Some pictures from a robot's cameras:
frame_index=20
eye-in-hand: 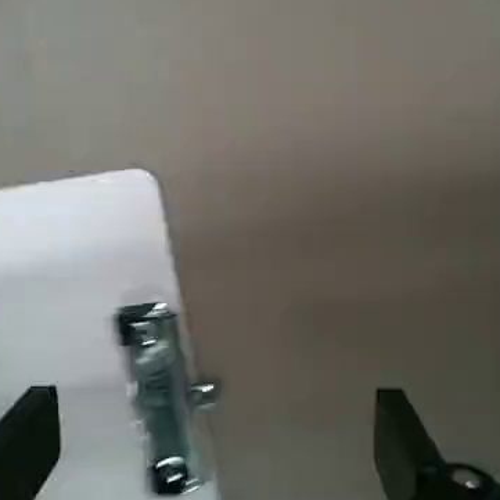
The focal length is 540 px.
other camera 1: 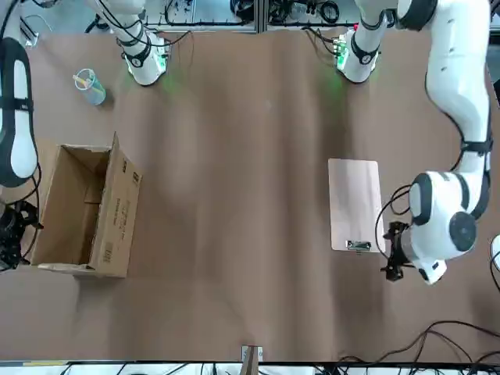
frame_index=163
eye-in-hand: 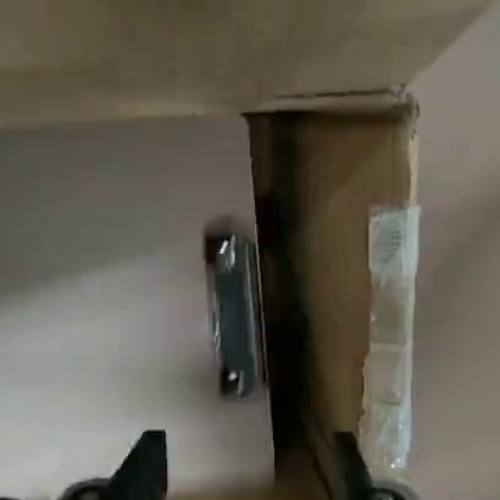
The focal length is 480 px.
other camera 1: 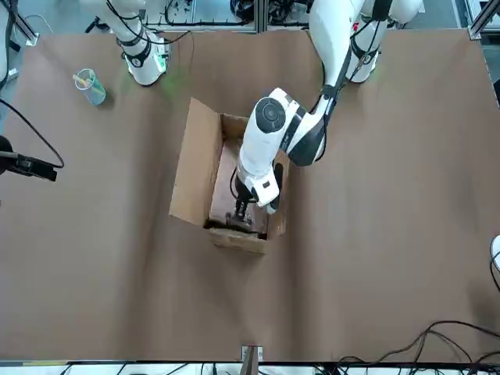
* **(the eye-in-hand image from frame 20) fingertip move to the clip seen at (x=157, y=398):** 1.5 inches to the left / 1.8 inches down / 3.7 inches forward
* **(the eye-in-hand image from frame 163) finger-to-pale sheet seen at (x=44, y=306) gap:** 6.1 inches
